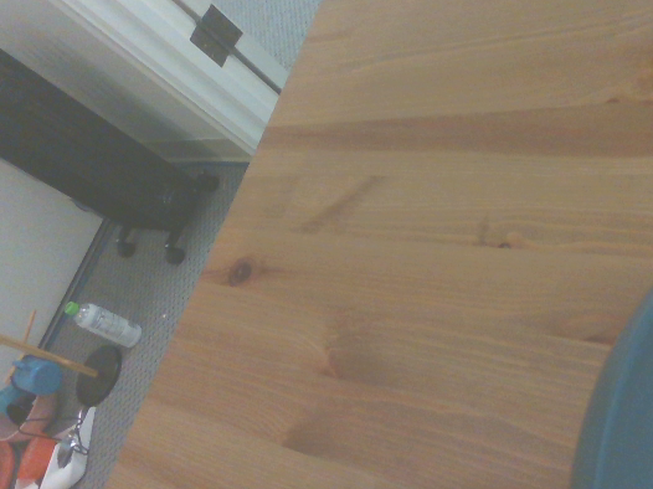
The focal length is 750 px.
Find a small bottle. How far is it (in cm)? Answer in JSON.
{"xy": [94, 319], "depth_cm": 197.6}
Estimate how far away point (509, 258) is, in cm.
42.6
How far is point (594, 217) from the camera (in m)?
0.406
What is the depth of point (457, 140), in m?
0.495
